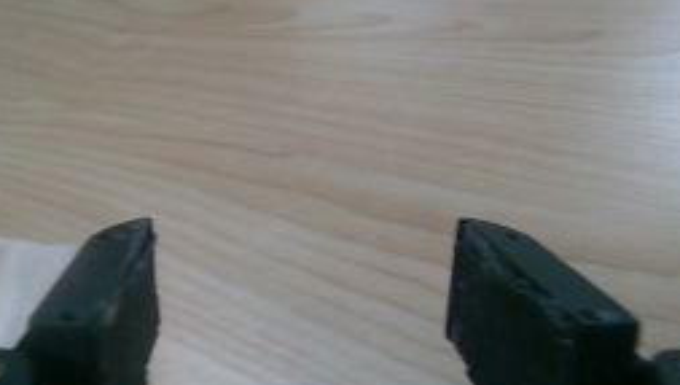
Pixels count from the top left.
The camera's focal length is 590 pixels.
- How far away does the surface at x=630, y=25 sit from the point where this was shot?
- I'd say 9.6 in.
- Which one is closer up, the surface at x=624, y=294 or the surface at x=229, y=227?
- It looks like the surface at x=624, y=294 is nearer.
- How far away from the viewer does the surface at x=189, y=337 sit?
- About 6.8 in.
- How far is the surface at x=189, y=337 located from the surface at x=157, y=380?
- It comes to 0.6 in.
